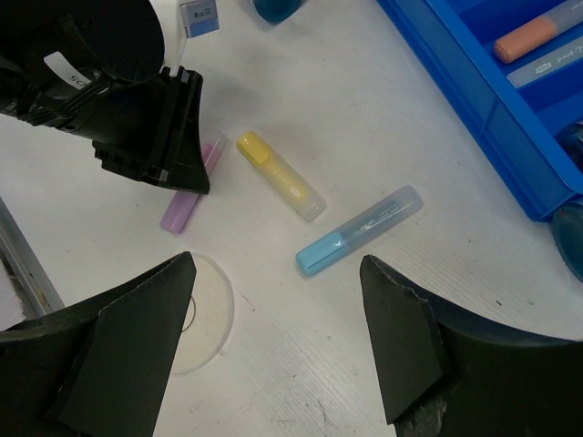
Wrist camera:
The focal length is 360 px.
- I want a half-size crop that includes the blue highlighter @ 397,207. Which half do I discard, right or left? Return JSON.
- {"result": "left"}
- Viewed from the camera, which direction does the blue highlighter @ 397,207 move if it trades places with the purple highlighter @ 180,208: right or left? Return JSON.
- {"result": "left"}
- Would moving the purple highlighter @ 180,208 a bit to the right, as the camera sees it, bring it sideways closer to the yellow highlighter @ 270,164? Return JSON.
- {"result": "yes"}
